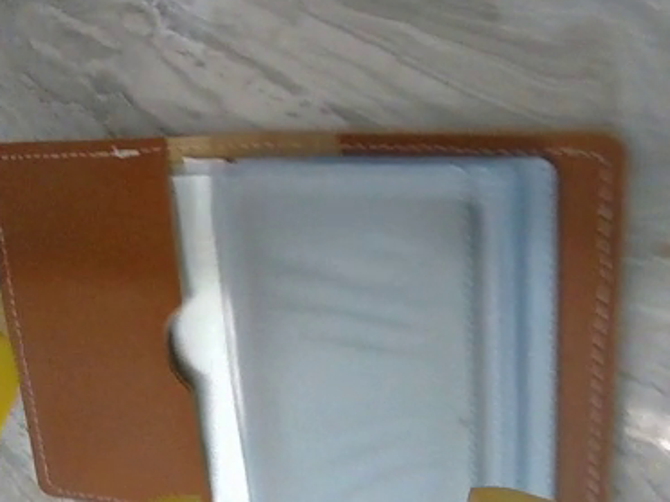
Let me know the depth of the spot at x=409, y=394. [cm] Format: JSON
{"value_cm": 14.3}
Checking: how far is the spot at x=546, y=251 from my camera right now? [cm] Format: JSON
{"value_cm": 12.9}
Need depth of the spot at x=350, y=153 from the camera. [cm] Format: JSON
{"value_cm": 15.1}
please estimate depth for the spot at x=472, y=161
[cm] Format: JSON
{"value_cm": 13.3}
